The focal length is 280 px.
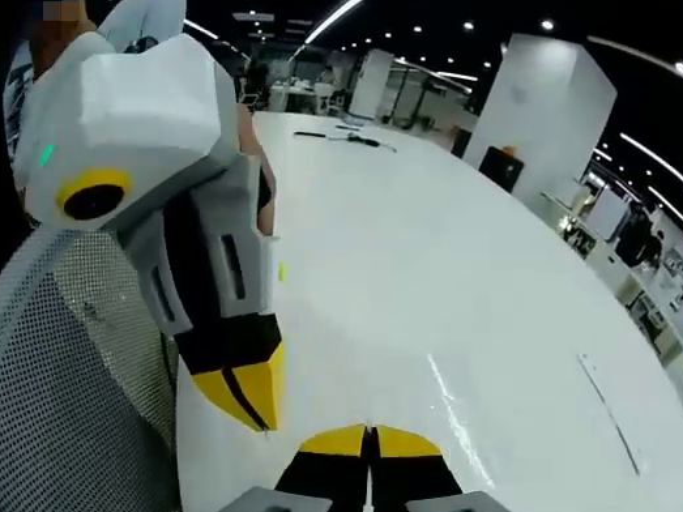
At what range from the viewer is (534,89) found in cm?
208.2

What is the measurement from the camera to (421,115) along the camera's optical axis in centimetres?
505.5

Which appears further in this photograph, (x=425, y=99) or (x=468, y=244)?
(x=425, y=99)

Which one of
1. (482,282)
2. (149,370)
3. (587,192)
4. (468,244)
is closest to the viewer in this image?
(149,370)

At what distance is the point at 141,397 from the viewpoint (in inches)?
7.14

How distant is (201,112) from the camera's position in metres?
0.072

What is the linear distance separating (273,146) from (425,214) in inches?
19.36

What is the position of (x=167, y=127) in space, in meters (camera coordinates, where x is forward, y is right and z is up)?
(0.064, -0.052, 0.040)

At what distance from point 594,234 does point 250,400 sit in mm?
2633

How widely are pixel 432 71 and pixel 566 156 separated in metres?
3.881

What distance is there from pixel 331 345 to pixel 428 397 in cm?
11.6

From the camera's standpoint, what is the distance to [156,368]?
0.728ft

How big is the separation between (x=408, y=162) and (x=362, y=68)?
5301mm

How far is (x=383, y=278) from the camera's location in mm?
384

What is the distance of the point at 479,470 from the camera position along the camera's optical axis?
18.0 cm

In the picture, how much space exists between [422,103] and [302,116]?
15.668 feet

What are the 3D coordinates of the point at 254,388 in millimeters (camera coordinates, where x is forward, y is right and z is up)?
(124, -46, -66)

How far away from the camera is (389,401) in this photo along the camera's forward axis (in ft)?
0.769

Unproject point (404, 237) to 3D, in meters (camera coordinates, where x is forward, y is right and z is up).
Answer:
(0.494, 0.113, 0.035)

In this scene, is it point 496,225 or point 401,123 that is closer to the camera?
point 496,225

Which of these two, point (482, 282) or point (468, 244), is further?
point (468, 244)

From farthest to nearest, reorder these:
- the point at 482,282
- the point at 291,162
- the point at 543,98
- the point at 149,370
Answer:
the point at 543,98 → the point at 291,162 → the point at 482,282 → the point at 149,370

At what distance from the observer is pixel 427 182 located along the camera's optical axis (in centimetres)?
82.7
